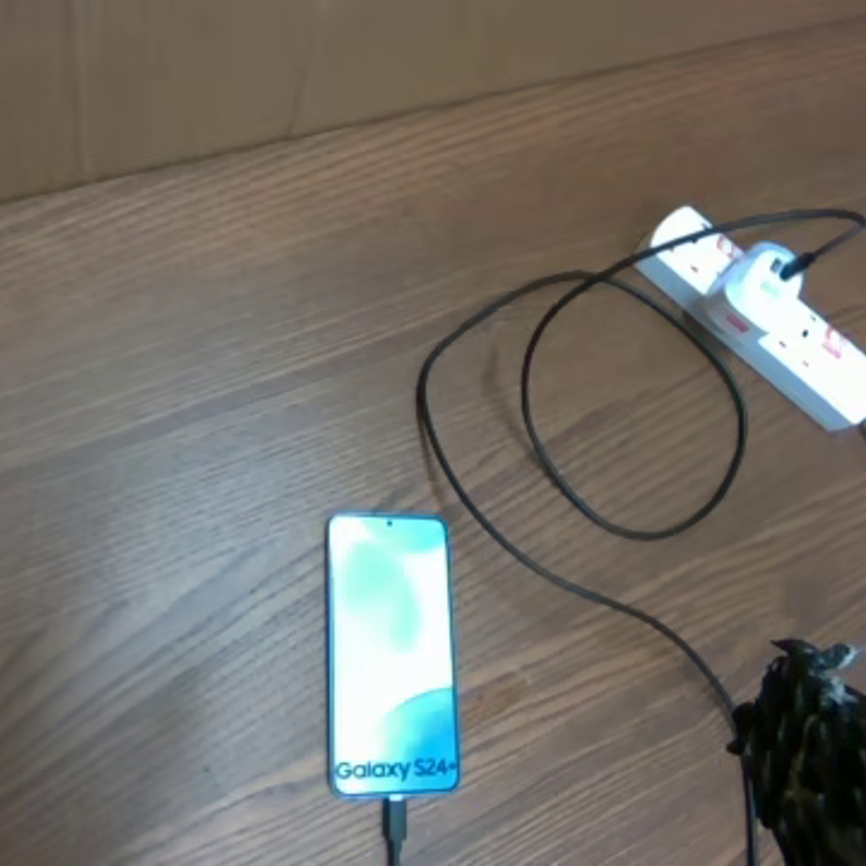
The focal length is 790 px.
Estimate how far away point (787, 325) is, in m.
0.578
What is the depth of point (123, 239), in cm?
49.8
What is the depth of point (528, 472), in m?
0.521
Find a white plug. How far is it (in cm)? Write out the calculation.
Pixel: (725, 285)
Edges: (739, 355), (800, 286)
Span in pixels = √((800 - 739)² + (355 - 286)²) = 92 px
Actual span ≈ 6.2 cm
Depth = focal length · actual span / span in pixels = 790 · 6.2 / 92 = 53.2 cm
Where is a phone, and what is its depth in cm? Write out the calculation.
Pixel: (393, 725)
Edges: (387, 517), (395, 793)
Span in pixels = √((395 - 387)² + (793 - 517)²) = 276 px
Actual span ≈ 15.6 cm
Depth = focal length · actual span / span in pixels = 790 · 15.6 / 276 = 44.7 cm
